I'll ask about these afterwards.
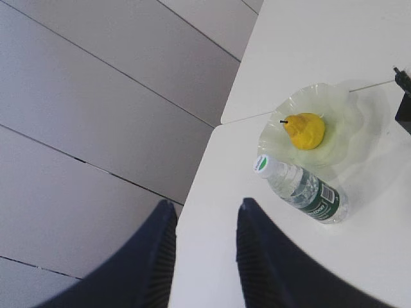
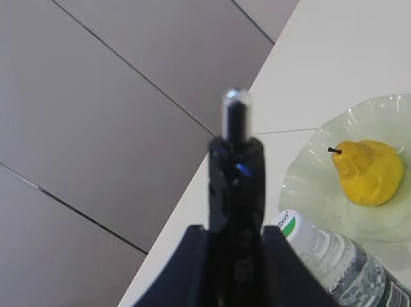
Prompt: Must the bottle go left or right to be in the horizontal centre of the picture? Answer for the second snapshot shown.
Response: Left

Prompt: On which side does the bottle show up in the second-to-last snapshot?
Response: Right

